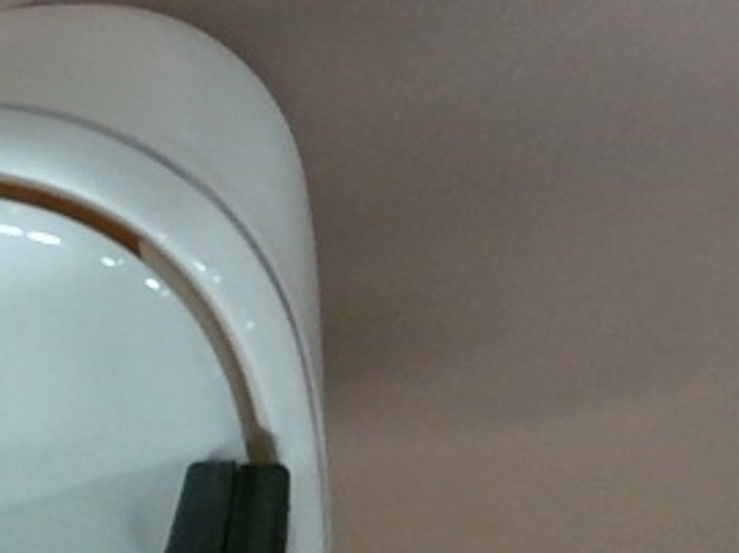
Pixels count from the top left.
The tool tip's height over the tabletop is 142 mm.
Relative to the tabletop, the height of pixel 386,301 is 0 mm.
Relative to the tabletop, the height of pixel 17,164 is 134 mm.
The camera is 274 mm above the tabletop.
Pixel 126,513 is 137 mm above the tabletop.
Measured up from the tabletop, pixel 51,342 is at 138 mm.
